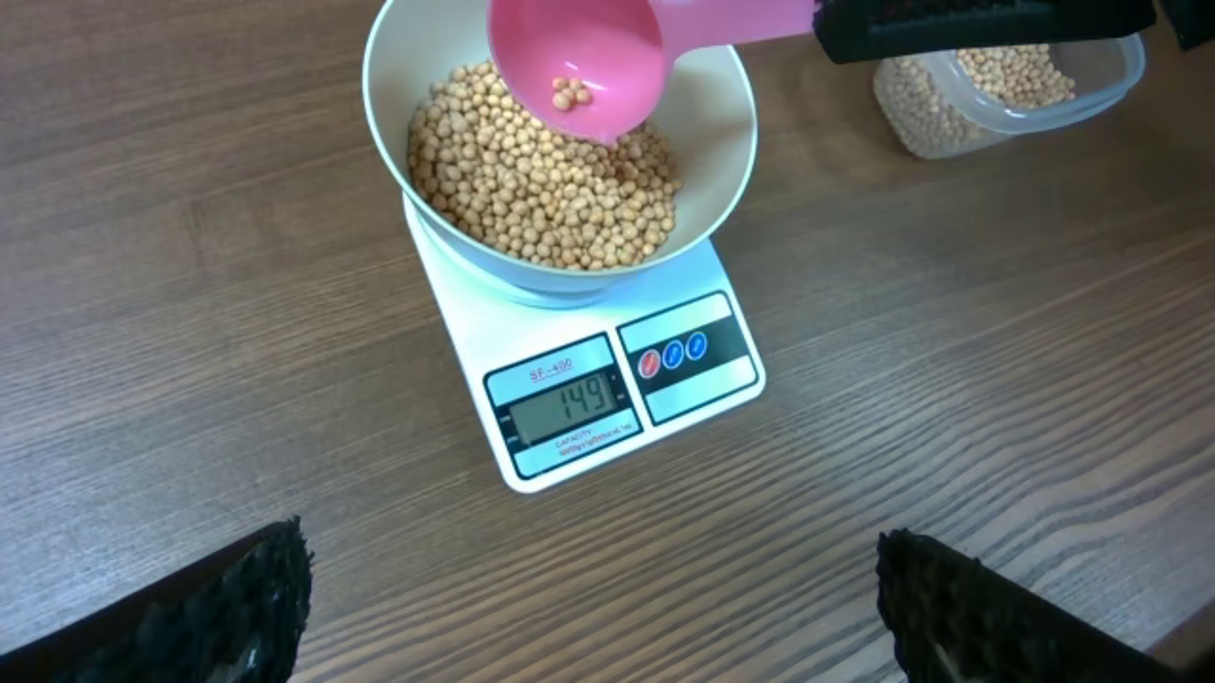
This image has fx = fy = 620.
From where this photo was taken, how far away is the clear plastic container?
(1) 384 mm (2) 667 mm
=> (1)
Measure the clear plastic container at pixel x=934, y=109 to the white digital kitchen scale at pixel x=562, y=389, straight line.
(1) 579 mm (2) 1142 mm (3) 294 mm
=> (3)
